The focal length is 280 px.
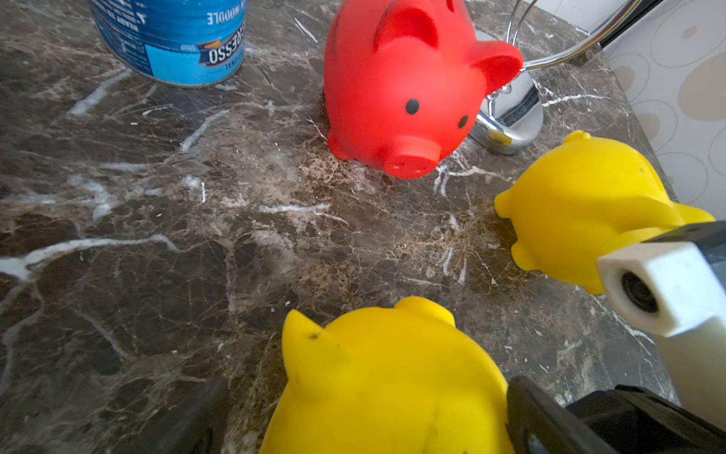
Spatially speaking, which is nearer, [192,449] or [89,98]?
[192,449]

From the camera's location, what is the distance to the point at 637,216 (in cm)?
18.3

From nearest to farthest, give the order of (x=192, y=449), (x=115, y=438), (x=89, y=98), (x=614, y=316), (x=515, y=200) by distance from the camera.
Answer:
1. (x=192, y=449)
2. (x=115, y=438)
3. (x=89, y=98)
4. (x=515, y=200)
5. (x=614, y=316)

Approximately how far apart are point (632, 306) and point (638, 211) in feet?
0.310

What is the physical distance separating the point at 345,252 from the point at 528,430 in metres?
0.135

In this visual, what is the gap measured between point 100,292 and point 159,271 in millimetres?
25

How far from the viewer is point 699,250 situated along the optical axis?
0.103 meters

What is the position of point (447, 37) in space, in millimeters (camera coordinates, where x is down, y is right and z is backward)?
(-88, 43, -142)

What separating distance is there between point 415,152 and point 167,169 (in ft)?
0.477

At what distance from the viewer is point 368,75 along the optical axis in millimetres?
150

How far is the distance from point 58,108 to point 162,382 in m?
0.148

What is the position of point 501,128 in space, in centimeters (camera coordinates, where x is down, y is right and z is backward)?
(-9.5, 14.4, -29.2)

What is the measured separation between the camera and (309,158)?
8.21 inches

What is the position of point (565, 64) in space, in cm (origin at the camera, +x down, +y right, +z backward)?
(-25.1, 33.5, -46.7)

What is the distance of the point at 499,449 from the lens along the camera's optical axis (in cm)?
8.5

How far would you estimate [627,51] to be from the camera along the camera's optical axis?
1.962ft

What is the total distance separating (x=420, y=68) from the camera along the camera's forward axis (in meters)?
0.144

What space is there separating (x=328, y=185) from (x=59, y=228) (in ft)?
0.473

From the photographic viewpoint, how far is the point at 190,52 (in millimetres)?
167

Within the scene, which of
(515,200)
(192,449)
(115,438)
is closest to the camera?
(192,449)

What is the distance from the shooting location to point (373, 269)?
7.89 inches

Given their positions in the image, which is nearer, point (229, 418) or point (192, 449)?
point (192, 449)
